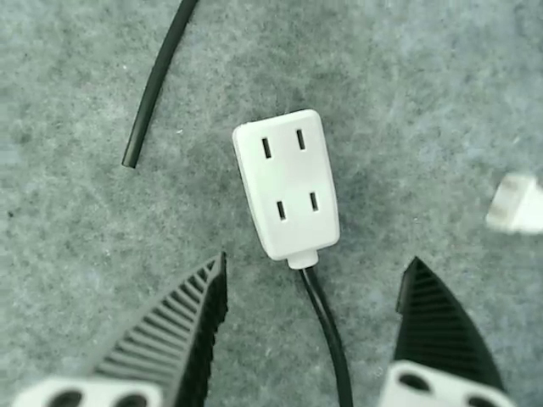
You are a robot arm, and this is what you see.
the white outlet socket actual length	5.6 cm
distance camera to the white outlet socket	13.0 cm
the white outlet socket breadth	3.1 cm
